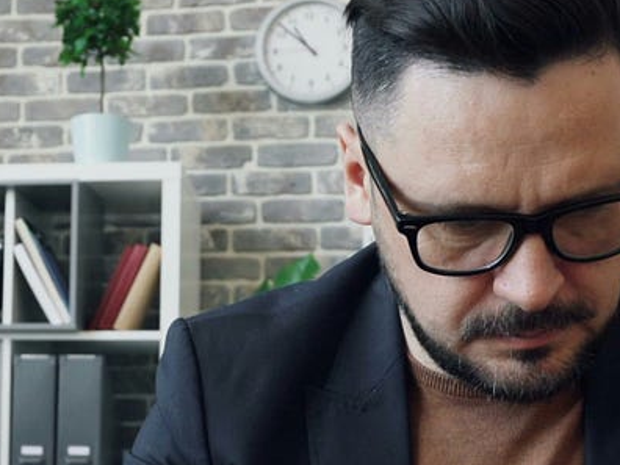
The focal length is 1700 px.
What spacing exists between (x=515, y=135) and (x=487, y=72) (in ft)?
0.17

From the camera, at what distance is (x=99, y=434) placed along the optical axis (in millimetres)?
4106

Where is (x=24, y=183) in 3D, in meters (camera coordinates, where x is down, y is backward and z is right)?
(-0.12, -4.16, -0.71)

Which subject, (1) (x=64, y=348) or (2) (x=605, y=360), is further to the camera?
(1) (x=64, y=348)

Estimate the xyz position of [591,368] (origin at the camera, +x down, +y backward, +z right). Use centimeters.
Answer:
(11, -140, 23)

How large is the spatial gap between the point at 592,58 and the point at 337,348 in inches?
14.5

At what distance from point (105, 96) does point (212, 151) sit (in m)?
0.34

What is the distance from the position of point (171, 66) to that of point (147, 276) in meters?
0.72

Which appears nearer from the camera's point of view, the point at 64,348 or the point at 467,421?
the point at 467,421

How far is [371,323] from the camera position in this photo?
147 centimetres

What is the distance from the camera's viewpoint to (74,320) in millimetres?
4086

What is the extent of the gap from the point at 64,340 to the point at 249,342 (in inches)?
113

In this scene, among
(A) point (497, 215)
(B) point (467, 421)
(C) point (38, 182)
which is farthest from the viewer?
(C) point (38, 182)

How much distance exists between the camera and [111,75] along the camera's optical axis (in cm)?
464

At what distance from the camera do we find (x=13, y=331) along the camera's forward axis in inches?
163

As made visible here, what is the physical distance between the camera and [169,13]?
15.2 feet

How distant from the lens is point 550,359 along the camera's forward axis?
129cm

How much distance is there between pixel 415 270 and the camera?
1.29 meters

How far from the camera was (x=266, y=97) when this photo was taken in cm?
459

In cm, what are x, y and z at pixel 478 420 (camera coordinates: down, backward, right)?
(16, -145, 14)

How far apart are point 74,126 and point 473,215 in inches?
123

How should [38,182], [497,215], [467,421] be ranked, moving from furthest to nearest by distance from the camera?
[38,182] > [467,421] > [497,215]
